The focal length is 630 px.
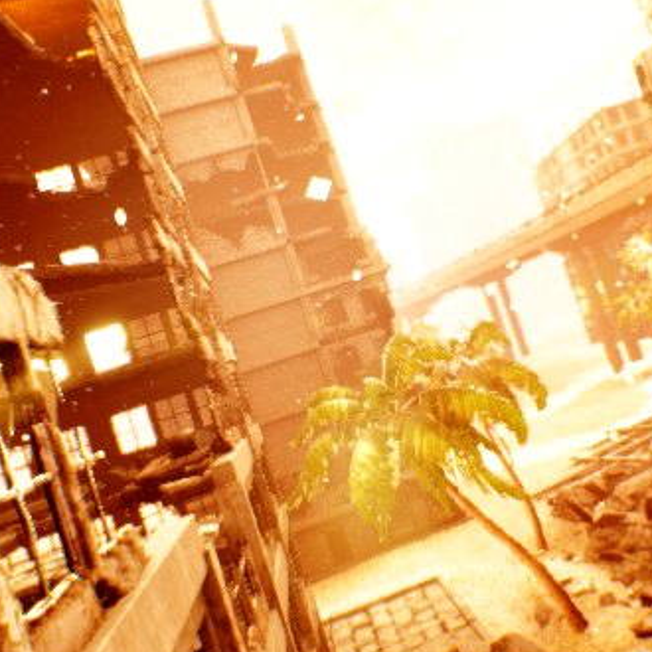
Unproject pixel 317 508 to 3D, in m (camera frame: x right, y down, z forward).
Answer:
(-0.33, 10.25, 36.07)

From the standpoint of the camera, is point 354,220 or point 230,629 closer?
point 230,629

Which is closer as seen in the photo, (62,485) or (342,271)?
(62,485)

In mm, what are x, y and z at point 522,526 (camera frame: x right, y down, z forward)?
(10358, 10409, 32399)

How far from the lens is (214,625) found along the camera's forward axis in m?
7.95

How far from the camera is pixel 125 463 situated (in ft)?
74.4

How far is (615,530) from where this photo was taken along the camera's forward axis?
79.4ft

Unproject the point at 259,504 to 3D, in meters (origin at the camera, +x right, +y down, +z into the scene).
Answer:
(-1.71, 4.82, 17.49)

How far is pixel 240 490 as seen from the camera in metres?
13.0

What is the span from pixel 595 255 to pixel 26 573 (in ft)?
253

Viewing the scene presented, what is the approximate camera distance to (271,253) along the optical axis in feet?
122

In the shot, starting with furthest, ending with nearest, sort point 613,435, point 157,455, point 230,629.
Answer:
point 613,435 > point 157,455 > point 230,629

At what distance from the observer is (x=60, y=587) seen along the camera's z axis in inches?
177

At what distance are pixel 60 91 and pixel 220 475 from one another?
44.1 feet

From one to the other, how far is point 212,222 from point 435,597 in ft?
79.6

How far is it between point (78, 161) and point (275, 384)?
1715 cm

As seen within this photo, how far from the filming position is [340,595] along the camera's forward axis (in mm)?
32245

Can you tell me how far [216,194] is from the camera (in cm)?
4422

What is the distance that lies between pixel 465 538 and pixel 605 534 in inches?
417

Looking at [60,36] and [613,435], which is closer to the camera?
[60,36]

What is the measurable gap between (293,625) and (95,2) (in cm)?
1674

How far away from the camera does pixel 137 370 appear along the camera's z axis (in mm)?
18218

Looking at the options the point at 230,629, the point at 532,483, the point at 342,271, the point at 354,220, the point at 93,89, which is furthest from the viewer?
the point at 342,271
